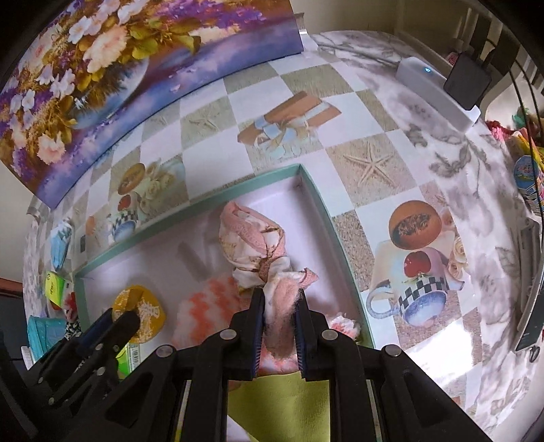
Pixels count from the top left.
For this image, determine the depth of the green cloth @ 282,398. Round it.
Answer: 9 cm
So how far away from us is the spot at pixel 169,271 in this picture? Round it.
Answer: 17 cm
If I'm looking through this camera, how far away is the spot at pixel 204,354? Round it.
Answer: 6 cm
Depth to the spot at pixel 268,74, please. Round it.
Answer: 20 cm
What's the depth to the spot at pixel 360,317? Round it.
Answer: 12 cm
Distance between the green cloth @ 282,398 and the spot at pixel 268,74 please
Round it.
Answer: 31 cm
What distance is the spot at pixel 233,97 from the camera at? Round it.
Answer: 20 cm
